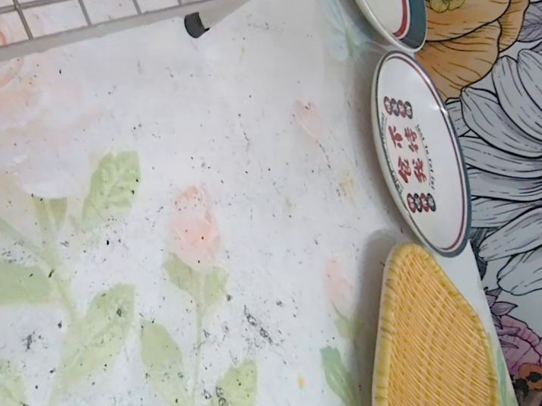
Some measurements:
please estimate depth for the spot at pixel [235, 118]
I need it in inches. 14.4
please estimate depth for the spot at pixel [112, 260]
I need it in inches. 10.0
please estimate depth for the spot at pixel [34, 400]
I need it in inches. 8.2
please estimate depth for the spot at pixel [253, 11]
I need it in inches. 16.4
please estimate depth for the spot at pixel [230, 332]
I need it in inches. 12.5
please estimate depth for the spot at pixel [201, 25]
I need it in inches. 13.3
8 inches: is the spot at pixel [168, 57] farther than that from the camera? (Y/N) Y
